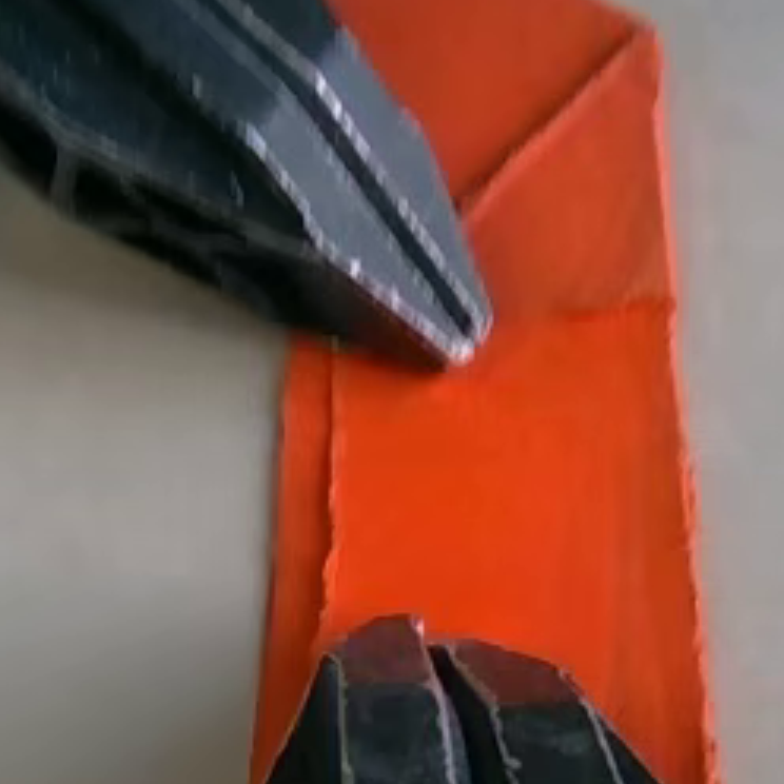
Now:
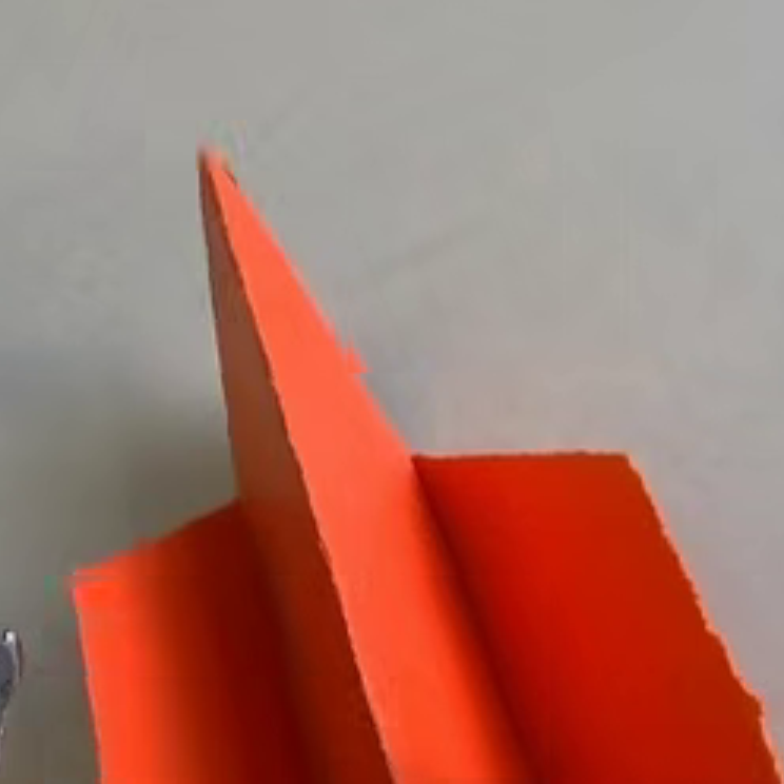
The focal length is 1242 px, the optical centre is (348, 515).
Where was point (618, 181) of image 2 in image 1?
out of view
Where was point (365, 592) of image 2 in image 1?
moved
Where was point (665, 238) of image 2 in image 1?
out of view
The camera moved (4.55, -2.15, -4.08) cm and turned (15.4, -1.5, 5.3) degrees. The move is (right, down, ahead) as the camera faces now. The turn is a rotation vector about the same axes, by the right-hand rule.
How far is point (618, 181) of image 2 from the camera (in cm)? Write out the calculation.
Match in image 1: out of view, so can't triangulate
Estimated depth ~ 22.4 cm
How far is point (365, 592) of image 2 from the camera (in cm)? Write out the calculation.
Match in image 1: it moved, so can't triangulate
Estimated depth ~ 12.9 cm
